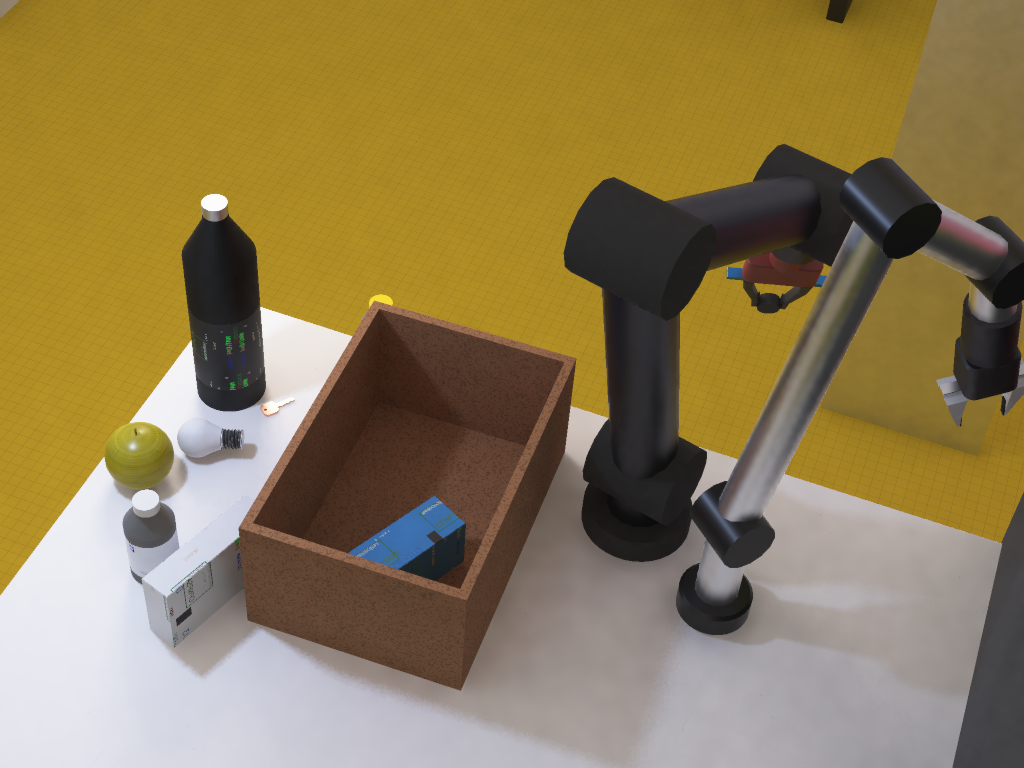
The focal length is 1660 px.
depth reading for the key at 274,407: 212 cm.
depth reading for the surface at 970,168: 288 cm.
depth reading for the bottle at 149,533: 186 cm.
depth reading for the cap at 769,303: 207 cm.
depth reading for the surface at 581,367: 344 cm.
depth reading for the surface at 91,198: 371 cm.
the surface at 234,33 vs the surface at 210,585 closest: The surface at 210,585.
